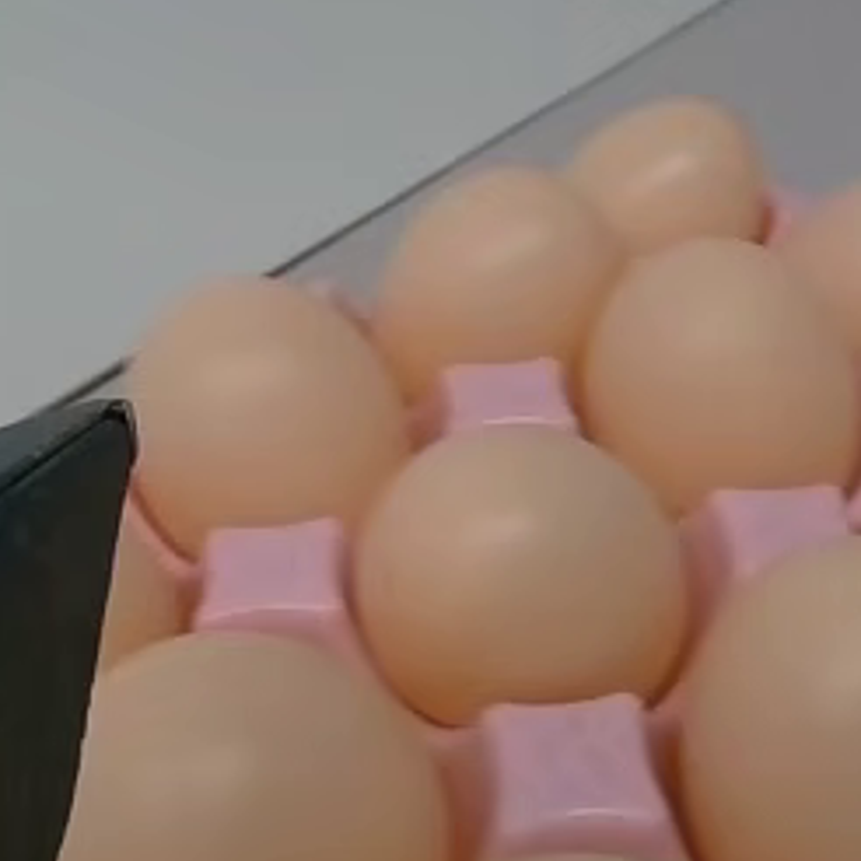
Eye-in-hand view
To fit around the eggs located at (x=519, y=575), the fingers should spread 3.9cm.
